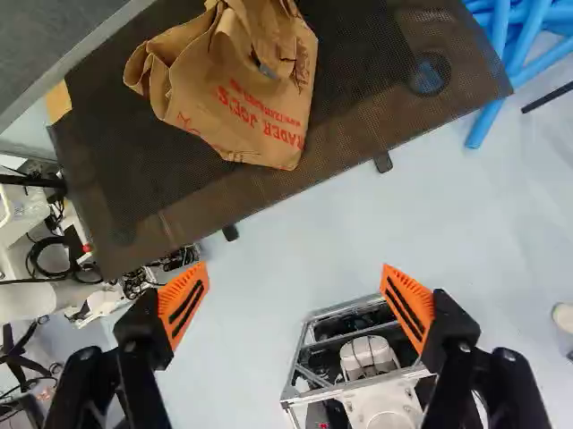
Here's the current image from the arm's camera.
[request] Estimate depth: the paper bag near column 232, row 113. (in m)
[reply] 0.289
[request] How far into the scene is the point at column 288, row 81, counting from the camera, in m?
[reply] 0.394
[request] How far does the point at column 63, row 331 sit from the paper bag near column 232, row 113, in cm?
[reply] 223.7
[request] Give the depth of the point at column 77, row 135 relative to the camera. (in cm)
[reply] 61.2
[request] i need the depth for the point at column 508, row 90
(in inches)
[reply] 16.2
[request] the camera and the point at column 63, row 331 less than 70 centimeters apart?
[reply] No.
